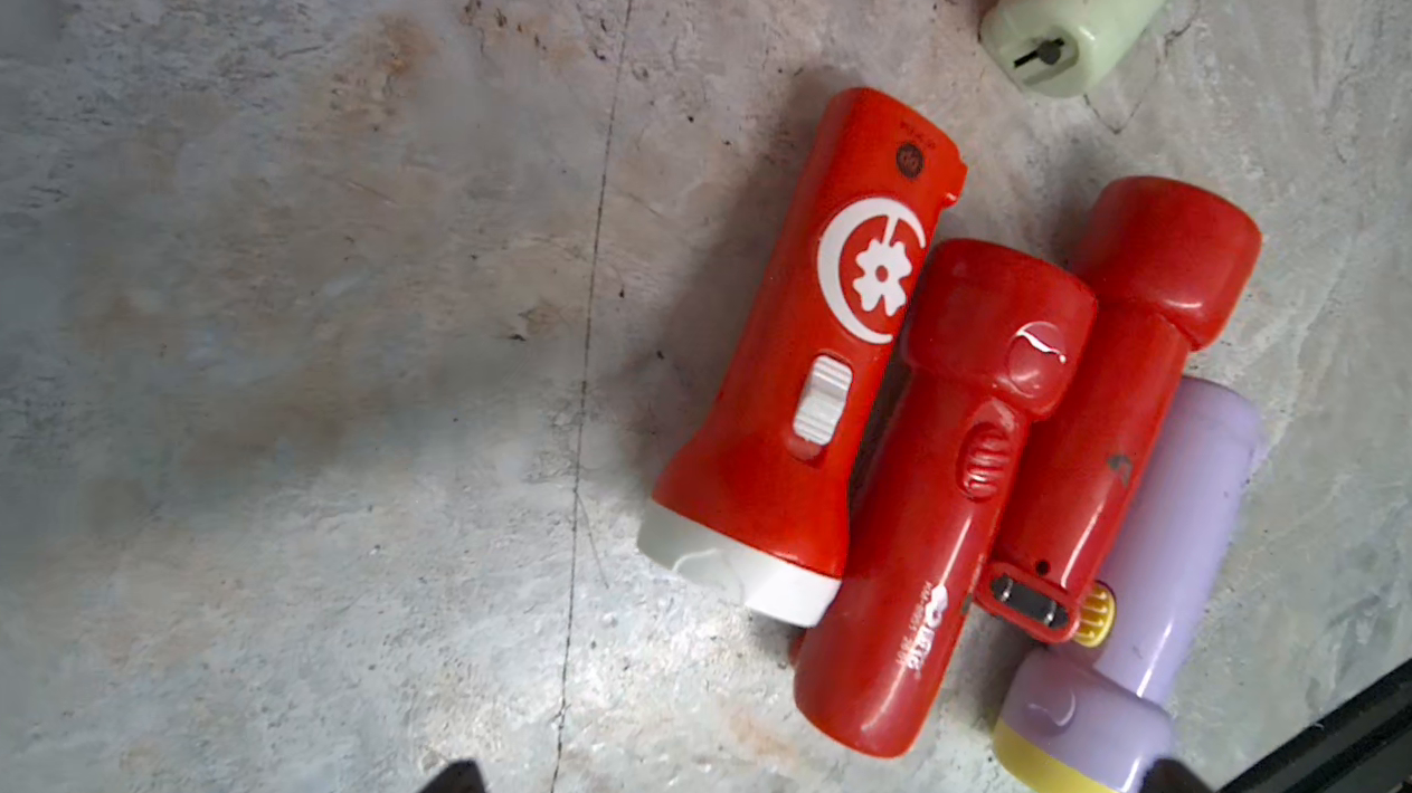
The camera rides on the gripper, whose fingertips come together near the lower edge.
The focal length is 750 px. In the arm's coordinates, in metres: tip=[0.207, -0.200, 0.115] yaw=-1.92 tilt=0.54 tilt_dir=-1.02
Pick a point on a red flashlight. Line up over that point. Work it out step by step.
Red flashlight: at (998, 322)
Going straight down, the gripper lands at: (701, 602)
Offset right in the image ≈ 0.074 m
Offset up in the image ≈ 0.054 m
Image right, in the arm's axes = (cos(yaw), sin(yaw)) = (cos(-1.92), sin(-1.92)) = (-0.342, -0.940)
Image up, in the arm's axes = (-sin(yaw), cos(yaw)) = (0.940, -0.342)
Move = offset right × image right + offset up × image up = 0.074 × (-0.342, -0.940) + 0.054 × (0.940, -0.342) = (0.025, -0.088) m
Target = tip + move = (0.207, -0.200) + (0.025, -0.088) = (0.232, -0.288) m
Distance to move = √(0.025² + (-0.088)²) = 0.091 m
Already lined up (within 0.02 m)? 0.091 ≥ 0.02, so no
